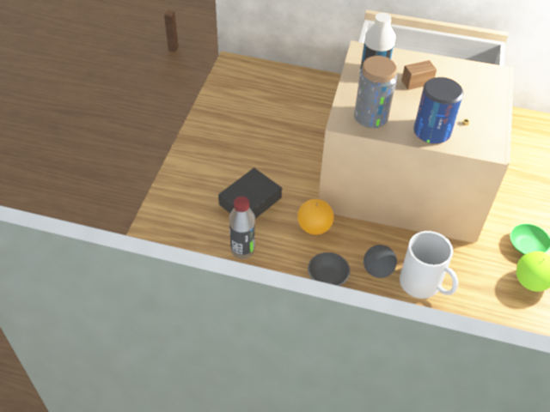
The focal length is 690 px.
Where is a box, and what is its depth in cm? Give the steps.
Position in the image: (253, 190)
Opposite edges: (237, 180), (263, 212)
Apparent size = √((263 - 237)² + (212 - 180)²) = 41 px
Real size ≈ 9.4 cm
Distance = focal length · real size / apparent size = 690 · 9.4 / 41 = 158.2 cm
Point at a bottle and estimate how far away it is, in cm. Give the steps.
Position in the image: (241, 229)
Opposite edges: (229, 227), (253, 227)
Apparent size = 253 - 229 = 24 px
Real size ≈ 4.8 cm
Distance = focal length · real size / apparent size = 690 · 4.8 / 24 = 138.0 cm
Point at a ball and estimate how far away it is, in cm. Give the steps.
Position in the image: (380, 261)
Opposite edges: (363, 261), (396, 261)
Apparent size = 396 - 363 = 33 px
Real size ≈ 6.5 cm
Distance = focal length · real size / apparent size = 690 · 6.5 / 33 = 135.9 cm
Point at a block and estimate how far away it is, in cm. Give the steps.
Position in the image: (418, 74)
Opposite edges: (402, 78), (436, 71)
Apparent size = √((436 - 402)² + (78 - 71)²) = 35 px
Real size ≈ 7.0 cm
Distance = focal length · real size / apparent size = 690 · 7.0 / 35 = 138.0 cm
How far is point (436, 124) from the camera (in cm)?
128.2
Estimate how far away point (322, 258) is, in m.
1.430
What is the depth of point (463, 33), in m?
1.589
